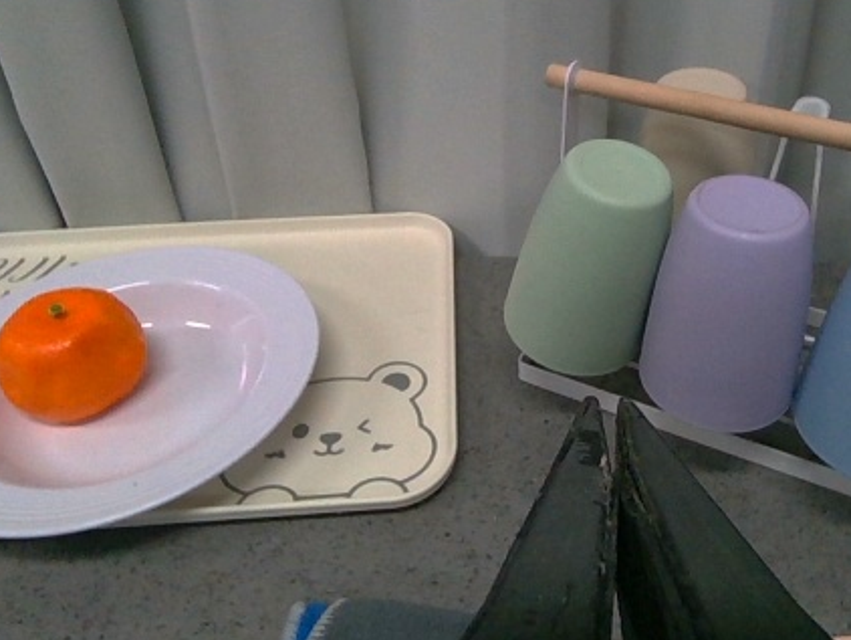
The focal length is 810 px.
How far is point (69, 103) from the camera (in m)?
0.53
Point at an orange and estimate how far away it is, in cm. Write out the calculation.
Position in the image: (69, 356)
Edges: (33, 299), (106, 410)
Size in pixels = √((106 − 33)² + (410 − 299)²) = 133 px
Actual size ≈ 7.3 cm
Distance = focal length × actual size ÷ size in pixels = 810 × 7.3 ÷ 133 = 44.5 cm
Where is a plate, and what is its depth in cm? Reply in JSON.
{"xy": [218, 410], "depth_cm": 45.4}
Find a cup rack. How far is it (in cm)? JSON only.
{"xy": [803, 124], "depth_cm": 40.5}
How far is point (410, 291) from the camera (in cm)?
56.0
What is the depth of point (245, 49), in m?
0.52
